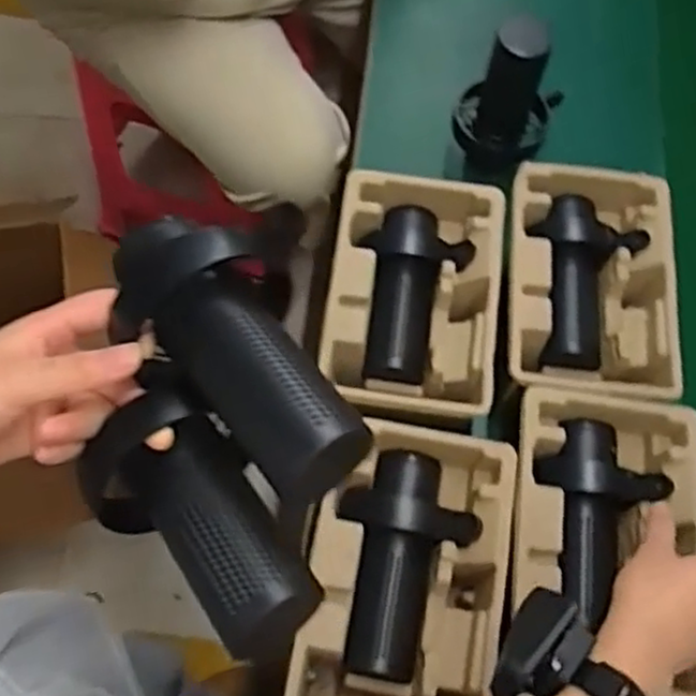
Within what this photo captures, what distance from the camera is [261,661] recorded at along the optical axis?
4.398 ft

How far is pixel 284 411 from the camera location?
363 mm

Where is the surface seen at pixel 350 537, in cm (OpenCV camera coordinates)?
(0.2, 14.4, 58.5)

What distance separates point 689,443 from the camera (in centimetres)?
62.6

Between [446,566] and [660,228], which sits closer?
[446,566]

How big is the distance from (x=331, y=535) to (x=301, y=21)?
1149mm

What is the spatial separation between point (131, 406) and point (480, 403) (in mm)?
320

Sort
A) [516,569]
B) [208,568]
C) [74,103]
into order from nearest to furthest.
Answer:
[208,568] → [516,569] → [74,103]

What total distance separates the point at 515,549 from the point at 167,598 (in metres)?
0.93

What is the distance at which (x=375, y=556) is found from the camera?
1.993ft

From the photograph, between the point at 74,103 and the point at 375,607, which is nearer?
the point at 375,607

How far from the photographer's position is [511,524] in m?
0.60

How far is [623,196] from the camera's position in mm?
744

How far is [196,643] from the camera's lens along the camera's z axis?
4.401 ft

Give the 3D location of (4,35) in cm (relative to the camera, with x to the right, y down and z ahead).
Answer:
(-80.4, -73.2, 182.7)

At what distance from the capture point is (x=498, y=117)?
839 millimetres

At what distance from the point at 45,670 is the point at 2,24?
5.801 feet

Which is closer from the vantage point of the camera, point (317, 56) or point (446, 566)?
point (446, 566)

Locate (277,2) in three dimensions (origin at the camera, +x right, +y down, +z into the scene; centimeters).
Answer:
(-9.9, -48.1, 108.3)

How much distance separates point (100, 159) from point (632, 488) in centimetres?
106.1

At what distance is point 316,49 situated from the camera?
1.52 metres

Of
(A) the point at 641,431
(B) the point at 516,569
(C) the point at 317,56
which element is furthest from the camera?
(C) the point at 317,56

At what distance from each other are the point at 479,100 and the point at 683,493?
0.46 m
